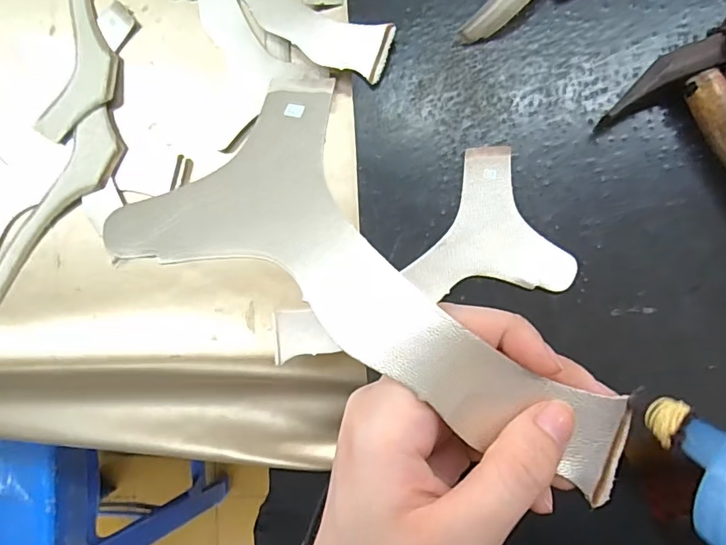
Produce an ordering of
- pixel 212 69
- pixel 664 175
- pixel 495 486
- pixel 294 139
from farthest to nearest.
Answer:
pixel 212 69 → pixel 664 175 → pixel 294 139 → pixel 495 486

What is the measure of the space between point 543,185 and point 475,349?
18.2cm

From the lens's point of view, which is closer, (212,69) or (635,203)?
(635,203)

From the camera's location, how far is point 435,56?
0.31 meters

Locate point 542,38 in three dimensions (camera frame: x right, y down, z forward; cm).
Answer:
(11.1, -14.4, 30.5)

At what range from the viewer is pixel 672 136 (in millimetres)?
291

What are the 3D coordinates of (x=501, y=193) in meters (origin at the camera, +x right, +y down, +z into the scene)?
(0.085, -0.048, 0.304)

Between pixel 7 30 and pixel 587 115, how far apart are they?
42.5 centimetres

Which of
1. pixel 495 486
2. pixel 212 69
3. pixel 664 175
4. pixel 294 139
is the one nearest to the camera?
pixel 495 486

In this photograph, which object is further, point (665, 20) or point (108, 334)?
point (108, 334)

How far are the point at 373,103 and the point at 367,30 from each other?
0.156ft

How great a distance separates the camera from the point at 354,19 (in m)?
0.32

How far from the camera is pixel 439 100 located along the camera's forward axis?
31.2 cm

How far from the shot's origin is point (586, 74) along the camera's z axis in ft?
0.99

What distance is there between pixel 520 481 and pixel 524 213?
0.641 ft

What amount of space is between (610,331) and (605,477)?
149mm

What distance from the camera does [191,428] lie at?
0.41 metres

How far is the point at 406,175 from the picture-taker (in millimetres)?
315

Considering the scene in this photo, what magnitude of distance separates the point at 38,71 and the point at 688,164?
45.1cm

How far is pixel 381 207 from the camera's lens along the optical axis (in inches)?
12.50

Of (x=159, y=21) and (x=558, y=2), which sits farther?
(x=159, y=21)

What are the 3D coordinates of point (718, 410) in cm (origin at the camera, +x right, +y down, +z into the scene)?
(20.2, 7.8, 27.9)

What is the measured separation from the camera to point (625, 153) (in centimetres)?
29.5
